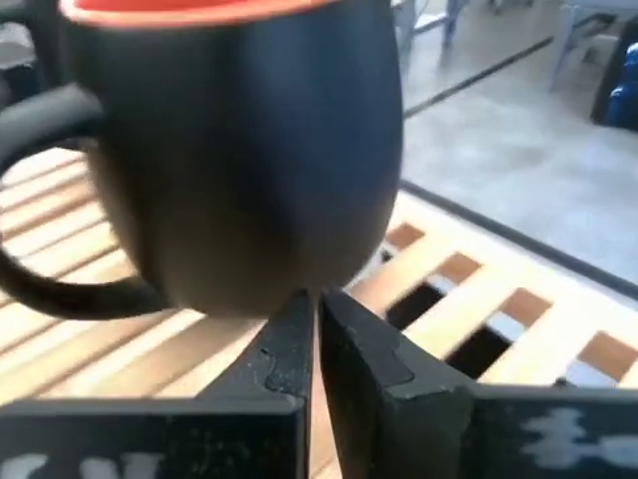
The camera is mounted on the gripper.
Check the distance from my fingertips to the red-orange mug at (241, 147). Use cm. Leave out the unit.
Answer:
4.4
